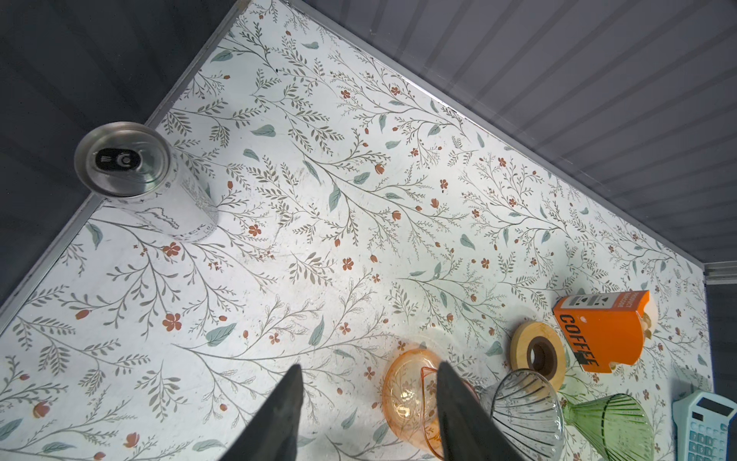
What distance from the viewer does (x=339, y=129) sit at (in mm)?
403

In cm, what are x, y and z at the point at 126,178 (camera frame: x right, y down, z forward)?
(-16.6, -3.3, 17.8)

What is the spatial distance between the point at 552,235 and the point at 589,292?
12.4 centimetres

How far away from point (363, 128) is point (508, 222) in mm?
303

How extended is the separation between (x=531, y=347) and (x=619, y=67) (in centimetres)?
41.0

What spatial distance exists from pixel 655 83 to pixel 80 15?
0.705 metres

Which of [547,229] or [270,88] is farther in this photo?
[547,229]

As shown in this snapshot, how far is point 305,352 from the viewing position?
0.321 m

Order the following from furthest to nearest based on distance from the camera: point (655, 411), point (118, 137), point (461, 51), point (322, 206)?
point (655, 411) > point (461, 51) > point (322, 206) > point (118, 137)

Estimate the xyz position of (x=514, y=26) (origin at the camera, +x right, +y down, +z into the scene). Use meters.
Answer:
(0.218, -0.285, 0.385)

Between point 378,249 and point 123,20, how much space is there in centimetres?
37.9

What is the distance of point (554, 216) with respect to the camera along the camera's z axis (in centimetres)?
50.9

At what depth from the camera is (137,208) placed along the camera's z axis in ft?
0.616

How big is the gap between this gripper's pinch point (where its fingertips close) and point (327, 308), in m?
0.256

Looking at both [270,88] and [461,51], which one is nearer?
[270,88]

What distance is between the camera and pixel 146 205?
0.617 feet

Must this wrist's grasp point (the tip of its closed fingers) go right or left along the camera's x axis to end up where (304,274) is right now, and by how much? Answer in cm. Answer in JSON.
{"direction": "left", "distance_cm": 8.4}

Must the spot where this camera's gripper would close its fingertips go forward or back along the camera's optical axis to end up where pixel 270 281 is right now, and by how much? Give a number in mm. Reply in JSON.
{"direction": "forward", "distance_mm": 232}

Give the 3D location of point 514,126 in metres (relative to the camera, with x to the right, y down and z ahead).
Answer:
(0.298, -0.199, 0.529)

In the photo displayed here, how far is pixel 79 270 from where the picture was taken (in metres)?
0.271

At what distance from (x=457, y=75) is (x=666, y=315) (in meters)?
0.645

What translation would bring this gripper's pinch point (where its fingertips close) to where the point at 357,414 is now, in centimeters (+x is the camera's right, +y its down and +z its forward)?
(-1.3, 16.4, 23.0)

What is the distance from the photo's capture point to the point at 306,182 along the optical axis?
0.368m

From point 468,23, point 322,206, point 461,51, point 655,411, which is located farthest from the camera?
point 655,411

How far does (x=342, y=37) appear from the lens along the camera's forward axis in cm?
44.5

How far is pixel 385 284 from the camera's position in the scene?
14.65 inches

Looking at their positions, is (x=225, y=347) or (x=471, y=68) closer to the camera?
(x=225, y=347)
